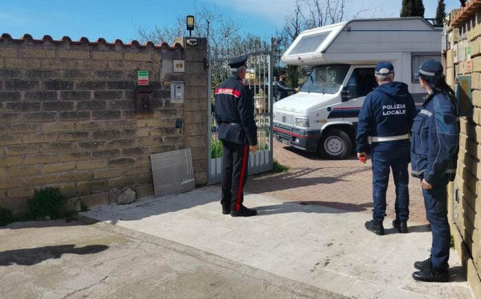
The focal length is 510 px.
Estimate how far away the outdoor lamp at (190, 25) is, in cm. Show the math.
Edge pixels: (190, 15), (190, 36)
Actual size ≈ 34.0 cm
Size in the image = 36 - 15 = 21 px
Distance from the camera = focal length × actual size / size in the image = 510 × 34.0 / 21 = 825.7 cm
